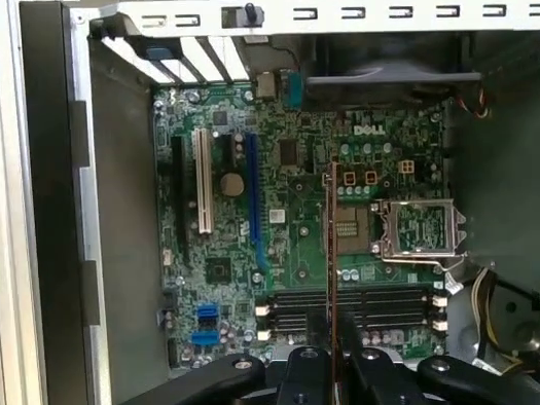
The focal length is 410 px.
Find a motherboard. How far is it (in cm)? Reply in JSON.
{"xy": [243, 156], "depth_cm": 34.4}
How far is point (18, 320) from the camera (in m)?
0.35
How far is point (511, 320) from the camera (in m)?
0.37
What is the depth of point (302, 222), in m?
0.35
